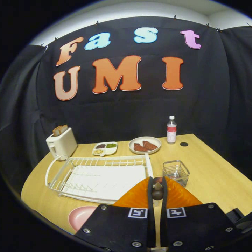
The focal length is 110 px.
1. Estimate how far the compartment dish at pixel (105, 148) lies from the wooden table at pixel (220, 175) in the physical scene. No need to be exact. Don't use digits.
six hundred fifteen millimetres
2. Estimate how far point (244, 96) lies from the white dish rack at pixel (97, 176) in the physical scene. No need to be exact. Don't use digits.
one thousand ninety-three millimetres
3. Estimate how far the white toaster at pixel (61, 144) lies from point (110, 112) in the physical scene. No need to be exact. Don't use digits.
four hundred eleven millimetres
